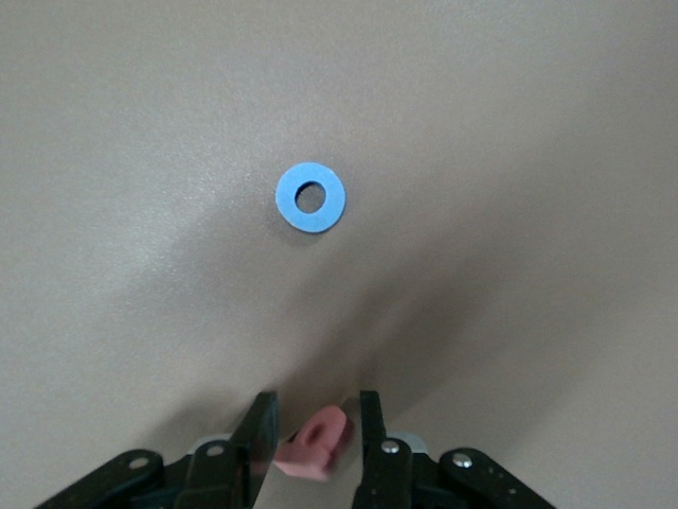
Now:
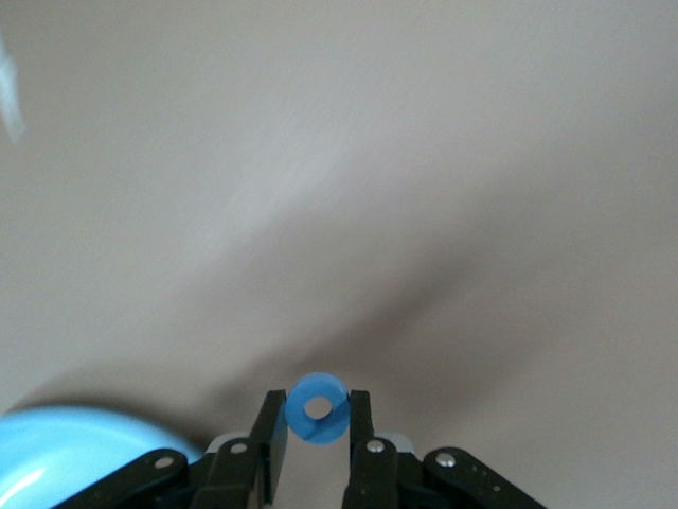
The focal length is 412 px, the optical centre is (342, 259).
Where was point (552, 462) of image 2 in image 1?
out of view
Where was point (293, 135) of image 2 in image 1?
out of view
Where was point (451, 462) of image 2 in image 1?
on the gripper
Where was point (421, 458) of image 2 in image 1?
on the gripper
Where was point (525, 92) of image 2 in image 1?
[142, 103]
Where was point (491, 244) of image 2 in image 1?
[127, 332]
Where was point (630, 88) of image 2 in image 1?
[303, 82]
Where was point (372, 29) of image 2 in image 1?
out of view
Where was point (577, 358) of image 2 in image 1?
[295, 477]
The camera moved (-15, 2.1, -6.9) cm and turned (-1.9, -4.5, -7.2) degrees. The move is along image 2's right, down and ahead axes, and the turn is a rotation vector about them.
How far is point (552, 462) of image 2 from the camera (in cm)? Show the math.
Same point in image 1: out of view, so can't triangulate
Estimated depth ≈ 23.7 cm
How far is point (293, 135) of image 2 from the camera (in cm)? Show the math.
Same point in image 1: out of view, so can't triangulate
Estimated depth ≈ 21.4 cm
